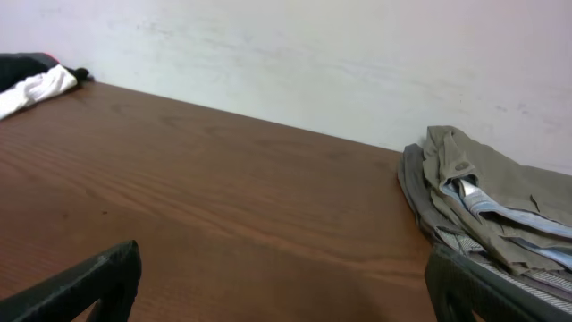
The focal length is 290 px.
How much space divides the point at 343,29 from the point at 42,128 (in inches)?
21.28

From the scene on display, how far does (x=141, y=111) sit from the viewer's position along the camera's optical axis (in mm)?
584

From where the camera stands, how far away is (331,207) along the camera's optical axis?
0.406 metres

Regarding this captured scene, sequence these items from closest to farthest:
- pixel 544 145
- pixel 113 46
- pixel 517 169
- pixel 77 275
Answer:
1. pixel 77 275
2. pixel 517 169
3. pixel 544 145
4. pixel 113 46

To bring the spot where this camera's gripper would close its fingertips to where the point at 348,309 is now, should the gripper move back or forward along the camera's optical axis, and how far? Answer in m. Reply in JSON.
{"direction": "forward", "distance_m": 0.181}

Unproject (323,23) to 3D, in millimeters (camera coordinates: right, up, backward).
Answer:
(74, 247, -525)

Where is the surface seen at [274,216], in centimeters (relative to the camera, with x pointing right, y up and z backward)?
(-1.1, -7.3, -37.4)

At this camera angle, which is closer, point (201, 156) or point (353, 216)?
point (353, 216)

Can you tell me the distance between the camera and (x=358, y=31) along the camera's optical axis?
51.9cm

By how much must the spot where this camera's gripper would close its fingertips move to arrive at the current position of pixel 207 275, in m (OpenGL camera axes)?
(-0.074, -0.079, -0.189)

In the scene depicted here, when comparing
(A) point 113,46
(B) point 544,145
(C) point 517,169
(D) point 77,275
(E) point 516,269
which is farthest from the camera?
(A) point 113,46

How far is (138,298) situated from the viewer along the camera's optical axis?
25.4 centimetres

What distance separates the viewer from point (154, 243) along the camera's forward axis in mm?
307

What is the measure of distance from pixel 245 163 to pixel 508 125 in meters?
0.490

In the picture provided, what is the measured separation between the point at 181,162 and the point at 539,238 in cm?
47.1

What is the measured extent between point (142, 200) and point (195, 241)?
0.099 meters

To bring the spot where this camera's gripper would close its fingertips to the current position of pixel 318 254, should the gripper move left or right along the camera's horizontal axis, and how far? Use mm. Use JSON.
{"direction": "right", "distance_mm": 40}

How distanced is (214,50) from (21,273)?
47.6 centimetres

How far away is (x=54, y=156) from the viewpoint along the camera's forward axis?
41.0cm

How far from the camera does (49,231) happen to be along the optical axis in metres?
0.300

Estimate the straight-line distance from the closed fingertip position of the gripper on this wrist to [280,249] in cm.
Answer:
24.1

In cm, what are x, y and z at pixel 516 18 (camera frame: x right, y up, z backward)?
(37.3, 22.7, -46.1)

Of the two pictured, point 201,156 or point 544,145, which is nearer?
point 201,156

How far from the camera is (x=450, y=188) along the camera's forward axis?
0.376 metres

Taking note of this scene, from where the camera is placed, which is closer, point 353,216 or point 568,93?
point 353,216

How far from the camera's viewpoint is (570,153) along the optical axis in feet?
1.749

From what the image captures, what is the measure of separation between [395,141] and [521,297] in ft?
1.863
